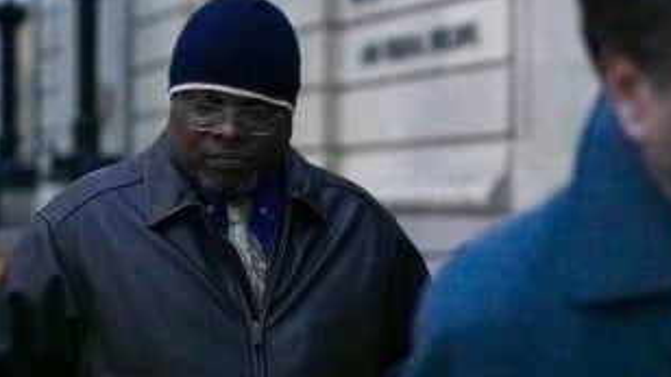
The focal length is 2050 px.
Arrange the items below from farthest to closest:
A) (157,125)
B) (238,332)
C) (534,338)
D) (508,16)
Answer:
(157,125), (508,16), (238,332), (534,338)

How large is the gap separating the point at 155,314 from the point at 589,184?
1943mm

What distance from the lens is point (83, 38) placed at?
19.9m

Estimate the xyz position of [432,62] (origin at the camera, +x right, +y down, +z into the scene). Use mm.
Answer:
(733, -956, 15538)

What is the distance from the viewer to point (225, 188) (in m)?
3.82

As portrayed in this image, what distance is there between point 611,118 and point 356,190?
2.11m

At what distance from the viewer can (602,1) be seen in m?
1.71

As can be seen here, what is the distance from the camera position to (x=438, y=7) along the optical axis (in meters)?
15.4

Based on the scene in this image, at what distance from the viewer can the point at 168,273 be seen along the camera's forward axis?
365 cm

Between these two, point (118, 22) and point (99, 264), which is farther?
point (118, 22)

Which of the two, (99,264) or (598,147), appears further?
(99,264)

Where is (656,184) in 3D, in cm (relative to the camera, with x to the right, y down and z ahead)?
(27, 0, 172)

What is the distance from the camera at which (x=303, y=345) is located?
3637 mm

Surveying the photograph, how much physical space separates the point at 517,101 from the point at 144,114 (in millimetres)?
8769

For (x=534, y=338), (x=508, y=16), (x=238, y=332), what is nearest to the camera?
(x=534, y=338)

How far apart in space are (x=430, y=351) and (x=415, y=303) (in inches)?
86.4

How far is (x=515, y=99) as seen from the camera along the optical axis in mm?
14173

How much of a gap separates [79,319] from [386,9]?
42.2 feet

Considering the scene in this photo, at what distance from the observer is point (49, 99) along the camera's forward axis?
88.9 ft

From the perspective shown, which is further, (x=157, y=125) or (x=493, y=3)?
(x=157, y=125)

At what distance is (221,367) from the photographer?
3.59m

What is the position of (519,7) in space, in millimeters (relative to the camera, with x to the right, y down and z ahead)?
(1272, -1250, 14181)

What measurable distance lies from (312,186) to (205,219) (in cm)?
23
